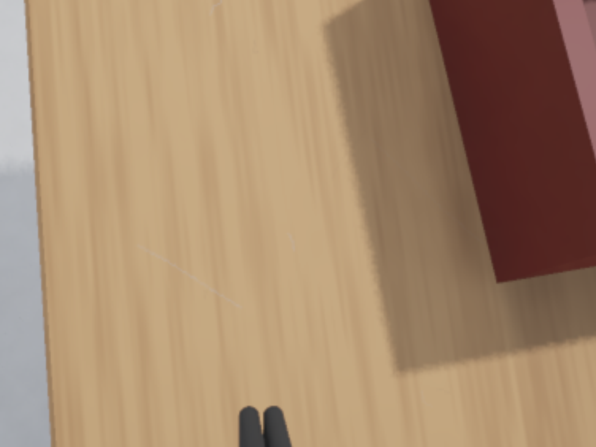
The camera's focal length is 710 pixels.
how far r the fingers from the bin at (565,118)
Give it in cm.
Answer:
11.8 centimeters.
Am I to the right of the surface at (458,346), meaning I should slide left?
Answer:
no
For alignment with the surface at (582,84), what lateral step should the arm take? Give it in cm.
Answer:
It's 8.3 centimeters right.
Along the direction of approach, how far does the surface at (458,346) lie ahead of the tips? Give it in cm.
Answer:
9.6 centimeters forward.
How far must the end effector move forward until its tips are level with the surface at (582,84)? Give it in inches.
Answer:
Around 2.1 inches forward.
